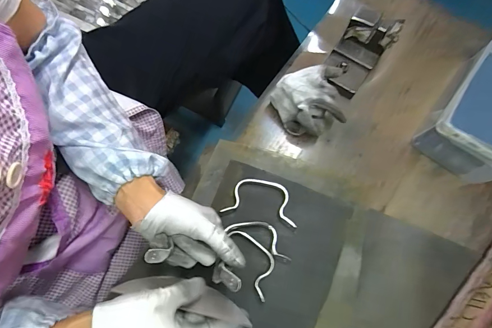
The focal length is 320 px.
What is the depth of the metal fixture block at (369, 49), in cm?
44.6
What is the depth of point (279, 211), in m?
0.41
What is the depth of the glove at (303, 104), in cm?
43.4
